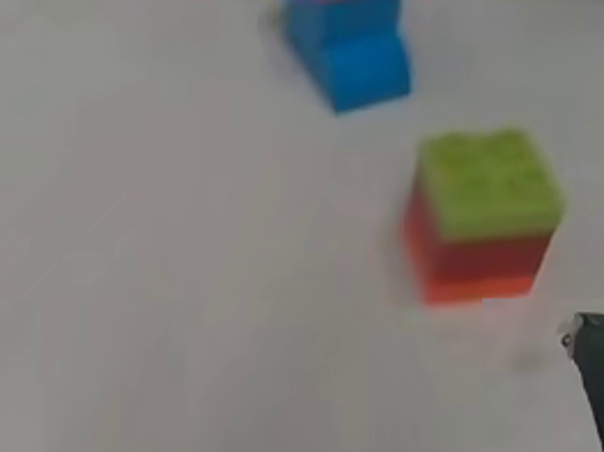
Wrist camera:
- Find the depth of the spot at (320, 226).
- I'd estimate 280 mm.
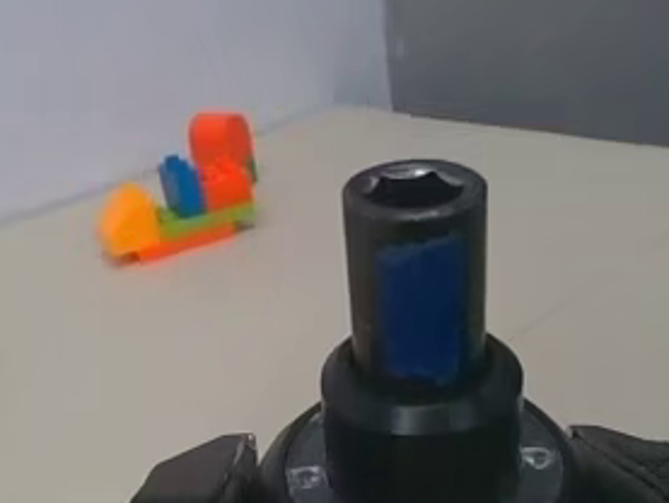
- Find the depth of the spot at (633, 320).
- I'd estimate 435 mm.
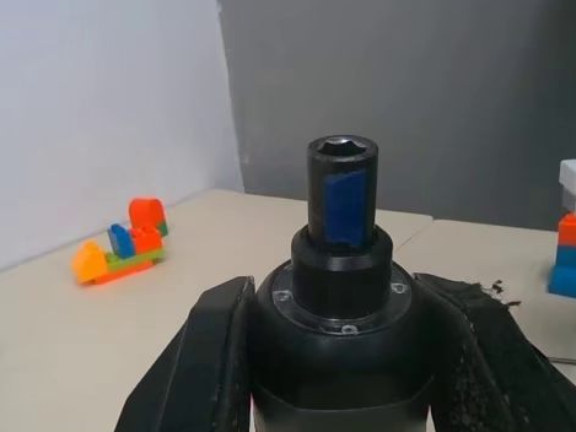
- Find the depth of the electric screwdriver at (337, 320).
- I'd estimate 75 mm.
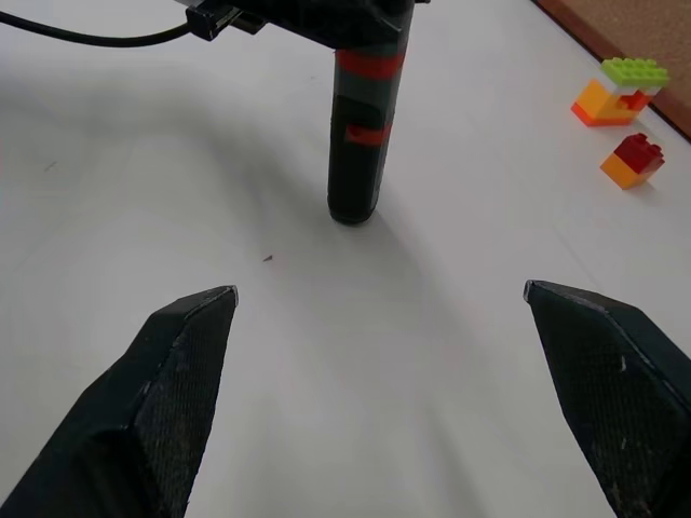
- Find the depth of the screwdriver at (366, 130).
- I'd estimate 225 mm.
